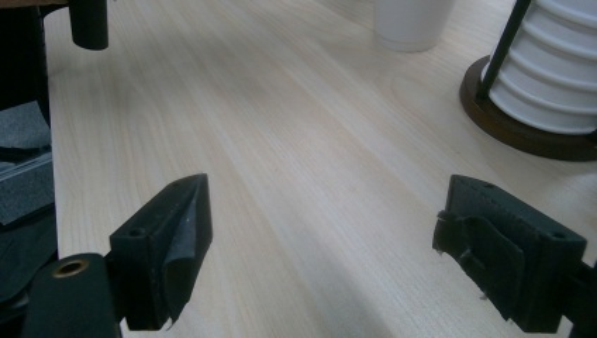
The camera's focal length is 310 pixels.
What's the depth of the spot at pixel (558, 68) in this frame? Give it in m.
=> 0.160 m
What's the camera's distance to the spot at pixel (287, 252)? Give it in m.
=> 0.161 m
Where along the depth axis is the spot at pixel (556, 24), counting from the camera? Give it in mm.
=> 152 mm
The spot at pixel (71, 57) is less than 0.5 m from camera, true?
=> yes
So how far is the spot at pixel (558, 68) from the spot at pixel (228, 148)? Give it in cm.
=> 19.6 cm
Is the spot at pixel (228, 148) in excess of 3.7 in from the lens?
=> yes
